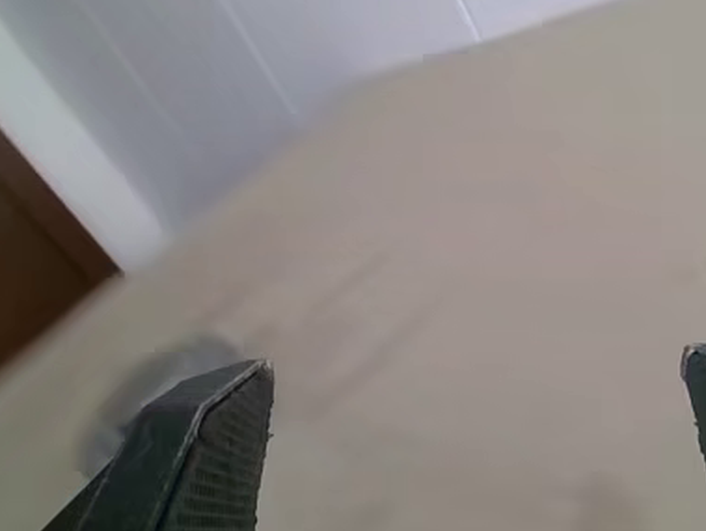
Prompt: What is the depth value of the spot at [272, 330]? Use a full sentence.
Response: Relative to the camera, the spot at [272, 330] sits at a depth of 42.1 centimetres.

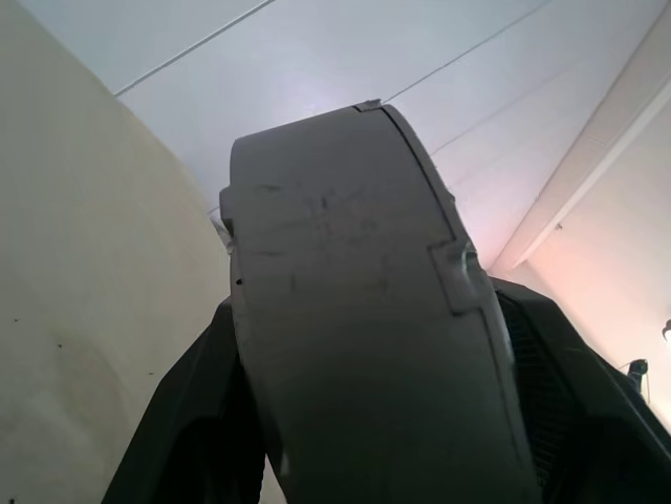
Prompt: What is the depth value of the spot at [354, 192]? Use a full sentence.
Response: Relative to the camera, the spot at [354, 192] sits at a depth of 7.2 centimetres.

